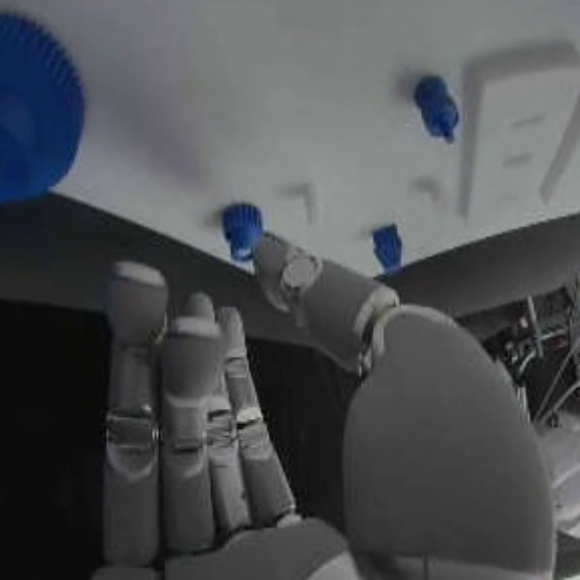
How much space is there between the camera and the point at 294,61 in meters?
0.083

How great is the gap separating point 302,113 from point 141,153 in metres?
0.066

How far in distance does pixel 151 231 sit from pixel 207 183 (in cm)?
5.2

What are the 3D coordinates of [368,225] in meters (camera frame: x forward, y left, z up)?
(0.185, -0.054, 0.037)

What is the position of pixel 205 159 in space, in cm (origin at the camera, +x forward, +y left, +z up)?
(11.5, 3.7, 4.7)

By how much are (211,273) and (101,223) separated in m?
0.100

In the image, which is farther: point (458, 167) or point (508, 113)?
point (458, 167)

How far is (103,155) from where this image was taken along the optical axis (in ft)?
0.314

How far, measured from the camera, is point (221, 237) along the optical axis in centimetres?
17.1

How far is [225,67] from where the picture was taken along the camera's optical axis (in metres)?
0.081

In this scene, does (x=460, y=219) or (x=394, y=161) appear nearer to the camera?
(x=394, y=161)

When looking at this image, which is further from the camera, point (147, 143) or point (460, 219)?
point (460, 219)

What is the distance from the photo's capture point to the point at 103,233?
14.2 centimetres

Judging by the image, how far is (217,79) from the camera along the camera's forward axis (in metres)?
0.084

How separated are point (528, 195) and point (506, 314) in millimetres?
1321

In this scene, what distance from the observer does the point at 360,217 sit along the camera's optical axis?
174 millimetres

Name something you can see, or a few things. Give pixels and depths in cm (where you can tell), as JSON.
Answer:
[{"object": "blue gear", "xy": [3, 107]}, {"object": "blue peg", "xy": [243, 227], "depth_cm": 14.0}]

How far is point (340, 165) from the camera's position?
13.1 cm
